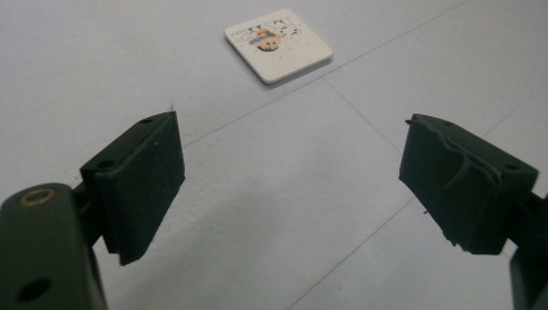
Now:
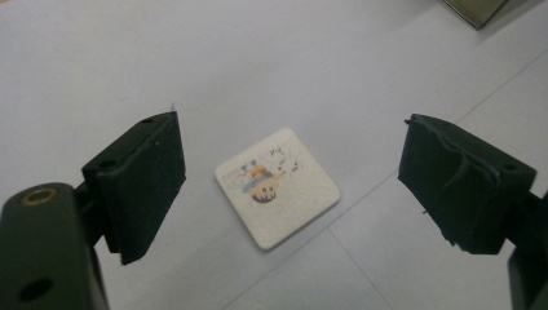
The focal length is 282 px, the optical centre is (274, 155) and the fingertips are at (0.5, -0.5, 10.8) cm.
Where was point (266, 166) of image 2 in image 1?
[270, 29]
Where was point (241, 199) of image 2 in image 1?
[248, 48]
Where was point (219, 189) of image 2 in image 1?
[228, 44]
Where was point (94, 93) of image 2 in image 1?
out of view
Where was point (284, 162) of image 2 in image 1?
[286, 28]
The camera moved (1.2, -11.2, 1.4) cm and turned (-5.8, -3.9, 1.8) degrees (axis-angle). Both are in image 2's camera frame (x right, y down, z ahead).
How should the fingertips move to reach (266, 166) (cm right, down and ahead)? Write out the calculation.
Match in image 1: (270, 29)
Lens distortion: small
With the camera's turn undone = (270, 29) rotated by (5.8, 3.9, -1.8) degrees = (285, -7)
Parallax in y = -7 − 166 = -173 px
Pixels from centre = -7 − 155 = -162 px
Depth = (focal length × move down − pixels from centre × move ahead) / parallax = (282 × (-11.2) − (-162) × 1.4) / (-173) = (-3158.4 − (-226.8)) / (-173) = -2931.6 / (-173) = 16.9 cm
Right of the camera = (x − centre x) × depth / focal length = (266 − 274) × 16.9 / 282 = -0.5 cm
Down from the camera = (y − centre y) × depth / focal length = (166 − 155) × 16.9 / 282 = 0.7 cm
Offset = (right, down, depth) − fingertips = (-0.5, 0.7, 16.9) − (0.5, -0.5, 10.8) = (-1.0, 1.2, 6.1) cm
Is that point where the fingertips would close? no
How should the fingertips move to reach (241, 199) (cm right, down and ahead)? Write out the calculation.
Match in image 1: (248, 48)
Lens distortion: small
With the camera's turn undone = (248, 48) rotated by (5.8, 3.9, -1.8) degrees = (263, 15)
Parallax in y = 15 − 199 = -184 px
Pixels from centre = 15 − 155 = -140 px
Depth = (focal length × move down − pixels from centre × move ahead) / parallax = (282 × (-11.2) − (-140) × 1.4) / (-184) = (-3158.4 − (-196)) / (-184) = -2962.4 / (-184) = 16.1 cm
Right of the camera = (x − centre x) × depth / focal length = (241 − 274) × 16.1 / 282 = -1.9 cm
Down from the camera = (y − centre y) × depth / focal length = (199 − 155) × 16.1 / 282 = 2.5 cm
Offset = (right, down, depth) − fingertips = (-1.9, 2.5, 16.1) − (0.5, -0.5, 10.8) = (-2.4, 3.0, 5.3) cm
Is that point where the fingertips would close? no
